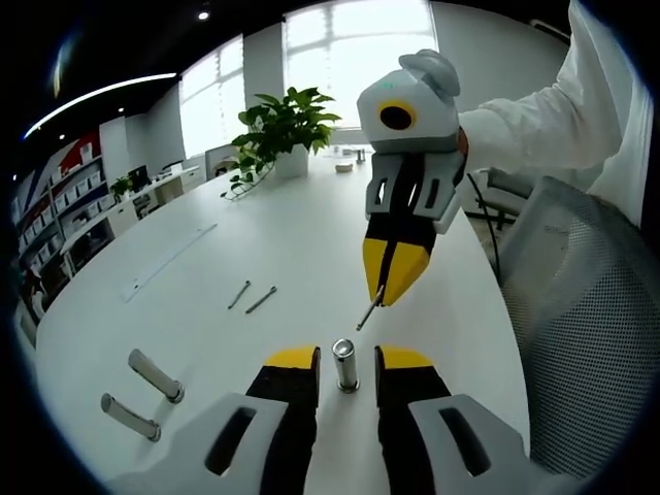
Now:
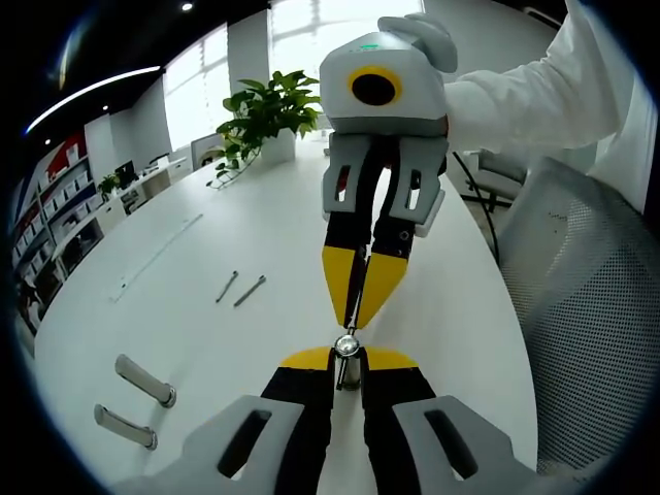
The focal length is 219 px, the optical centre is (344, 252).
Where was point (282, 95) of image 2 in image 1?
[296, 111]
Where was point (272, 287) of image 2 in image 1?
[284, 296]
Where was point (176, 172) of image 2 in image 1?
[190, 180]
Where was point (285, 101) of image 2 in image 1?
[299, 117]
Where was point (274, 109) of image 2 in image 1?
[288, 125]
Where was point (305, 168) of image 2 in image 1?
[318, 183]
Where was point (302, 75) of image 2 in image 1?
[316, 92]
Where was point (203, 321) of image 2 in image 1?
[215, 324]
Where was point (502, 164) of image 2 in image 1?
[514, 182]
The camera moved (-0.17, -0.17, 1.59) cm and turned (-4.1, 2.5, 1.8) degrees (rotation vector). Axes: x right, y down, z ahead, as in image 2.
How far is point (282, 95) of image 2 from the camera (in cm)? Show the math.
Match in image 1: (296, 111)
Lens distortion: too large to triangulate
Depth by eye ~ 61.4 cm
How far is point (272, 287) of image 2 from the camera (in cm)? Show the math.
Match in image 1: (284, 296)
Lens distortion: small
Without the rotation = (284, 296) rotated by (4.1, -2.5, -1.8) degrees = (276, 282)
Shift in y = 282 - 287 = -5 px, too small to triangulate
Depth by eye ~ 23.7 cm
